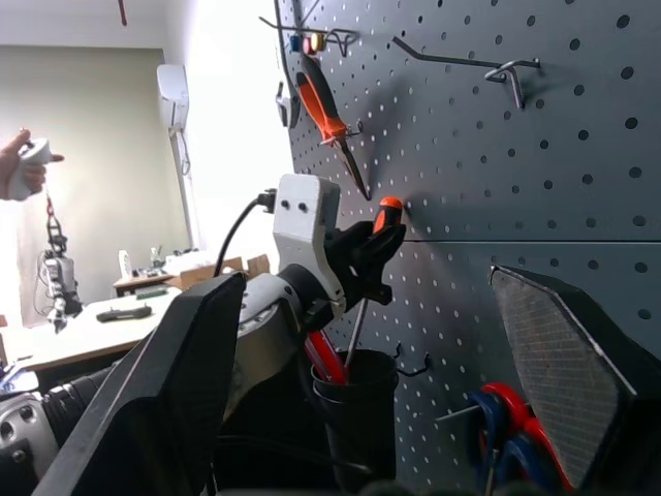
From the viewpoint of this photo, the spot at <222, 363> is 8.5 cm away.
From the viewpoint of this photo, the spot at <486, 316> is 30.2 cm away.
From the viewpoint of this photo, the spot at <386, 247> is 34.8 cm away.
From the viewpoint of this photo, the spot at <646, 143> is 18.5 cm away.
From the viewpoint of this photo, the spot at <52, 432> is 22.7 cm away.
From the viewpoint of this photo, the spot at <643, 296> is 19.9 cm away.
